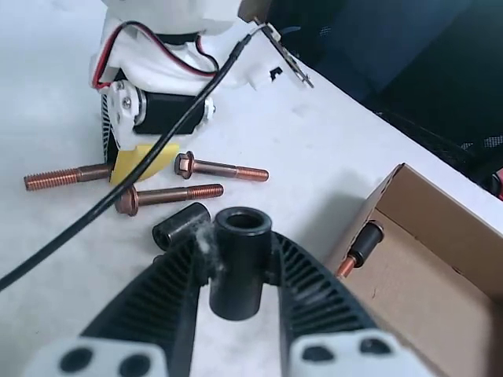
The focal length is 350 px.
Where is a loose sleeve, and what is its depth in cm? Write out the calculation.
Pixel: (181, 226)
Endpoints: (155, 242), (206, 207)
Size in the image = √((206 − 155)² + (242 − 207)²) = 62 px
Physical size ≈ 3.7 cm
Depth = focal length × physical size / size in the image = 350 × 3.7 / 62 = 20.9 cm
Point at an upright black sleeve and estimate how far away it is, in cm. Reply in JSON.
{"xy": [240, 271], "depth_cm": 11.5}
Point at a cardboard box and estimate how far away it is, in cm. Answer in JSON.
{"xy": [440, 259], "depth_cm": 29.4}
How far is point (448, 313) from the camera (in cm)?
25.8
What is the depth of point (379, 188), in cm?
28.5
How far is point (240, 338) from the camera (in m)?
0.195
